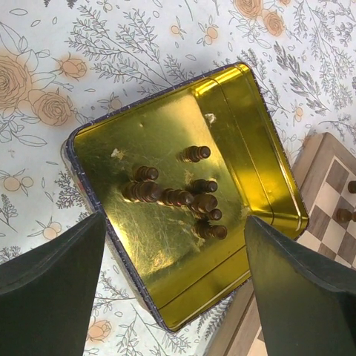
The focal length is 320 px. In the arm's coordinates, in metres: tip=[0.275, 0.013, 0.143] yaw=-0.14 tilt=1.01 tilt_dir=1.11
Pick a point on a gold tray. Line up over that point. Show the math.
Gold tray: pixel (251, 148)
Going straight down, the gripper lands at: (107, 212)
Offset right in the picture ≈ 0.133 m
Offset up in the picture ≈ 0.060 m
Picture right, in the arm's axes = (cos(yaw), sin(yaw)) = (cos(-0.14), sin(-0.14)) = (0.990, -0.140)
Picture up, in the arm's axes = (-sin(yaw), cos(yaw)) = (0.140, 0.990)
Move = offset right × picture right + offset up × picture up = 0.133 × (0.990, -0.140) + 0.060 × (0.140, 0.990) = (0.140, 0.041) m
Target = tip + move = (0.275, 0.013) + (0.140, 0.041) = (0.415, 0.054) m
Distance to move = √(0.140² + 0.041²) = 0.146 m
Lined up already (within 0.02 m)? 0.146 ≥ 0.02, so no
